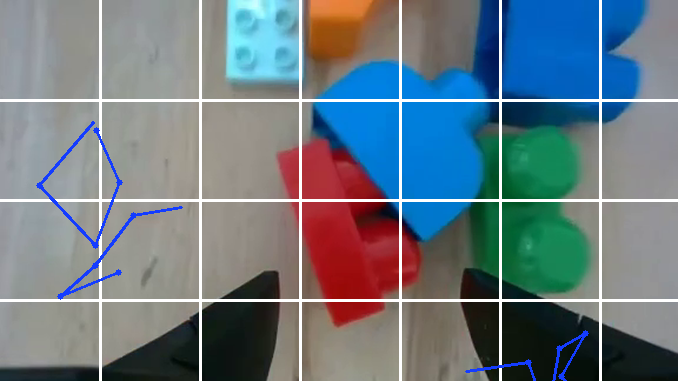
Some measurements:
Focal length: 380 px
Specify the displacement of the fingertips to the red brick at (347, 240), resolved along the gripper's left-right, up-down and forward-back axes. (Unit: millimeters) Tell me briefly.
Approximately 5 mm left, 3 mm up and 23 mm forward.
